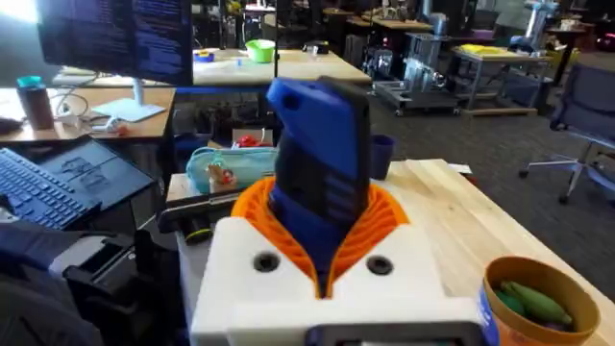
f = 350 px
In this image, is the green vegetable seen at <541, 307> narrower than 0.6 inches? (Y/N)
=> N
